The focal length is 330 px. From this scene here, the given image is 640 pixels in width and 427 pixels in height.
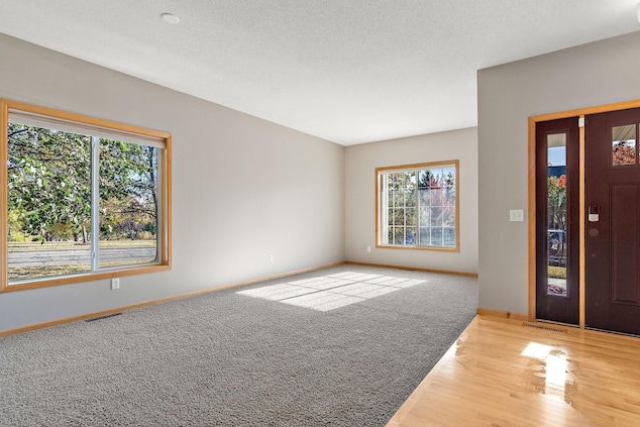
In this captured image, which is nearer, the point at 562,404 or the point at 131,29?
the point at 562,404

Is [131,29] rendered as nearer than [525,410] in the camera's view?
No

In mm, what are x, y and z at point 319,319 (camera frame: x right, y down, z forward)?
(-5, 1122, 3447)

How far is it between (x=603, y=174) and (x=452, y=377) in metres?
2.40

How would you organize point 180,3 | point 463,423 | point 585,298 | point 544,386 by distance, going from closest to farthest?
point 463,423 → point 544,386 → point 180,3 → point 585,298

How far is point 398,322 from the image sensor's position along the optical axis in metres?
3.32

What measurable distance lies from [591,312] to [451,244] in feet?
10.8

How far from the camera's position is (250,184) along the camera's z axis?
5.36 metres

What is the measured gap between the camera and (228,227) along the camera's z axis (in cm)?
498

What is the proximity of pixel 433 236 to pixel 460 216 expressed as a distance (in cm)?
68

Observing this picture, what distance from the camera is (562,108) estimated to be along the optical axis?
3155 mm

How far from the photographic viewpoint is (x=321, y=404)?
73.8 inches

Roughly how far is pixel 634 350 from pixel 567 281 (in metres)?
0.72

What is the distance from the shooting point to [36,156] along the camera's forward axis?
130 inches

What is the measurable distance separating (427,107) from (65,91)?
452cm

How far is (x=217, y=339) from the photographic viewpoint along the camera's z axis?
2.89 meters

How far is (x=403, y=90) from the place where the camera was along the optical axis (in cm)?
422

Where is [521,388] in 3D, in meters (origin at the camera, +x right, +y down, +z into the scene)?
(1.25, 1.09, 2.02)

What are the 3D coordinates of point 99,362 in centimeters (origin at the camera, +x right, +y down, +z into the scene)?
(-165, 112, 245)

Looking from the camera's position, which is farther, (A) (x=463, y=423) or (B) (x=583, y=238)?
(B) (x=583, y=238)

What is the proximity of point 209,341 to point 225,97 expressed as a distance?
3.24 meters

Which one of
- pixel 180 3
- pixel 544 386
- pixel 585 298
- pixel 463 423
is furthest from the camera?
pixel 585 298

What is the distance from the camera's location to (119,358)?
2515 millimetres
